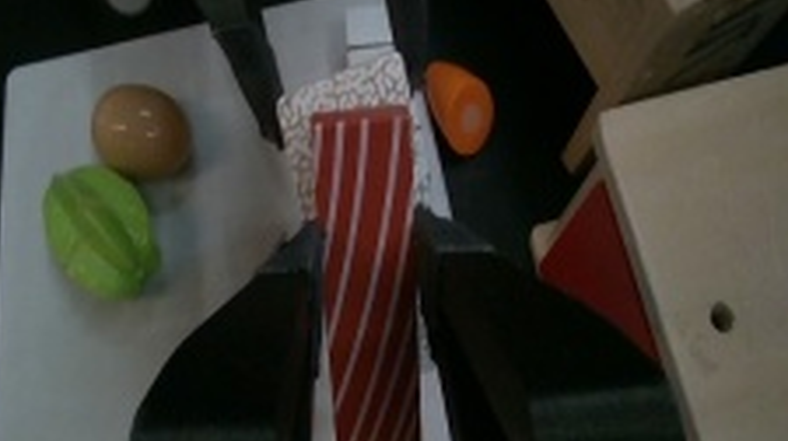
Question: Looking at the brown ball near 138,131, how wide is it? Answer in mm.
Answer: 54 mm

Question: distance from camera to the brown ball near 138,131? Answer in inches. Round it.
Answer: 12 in

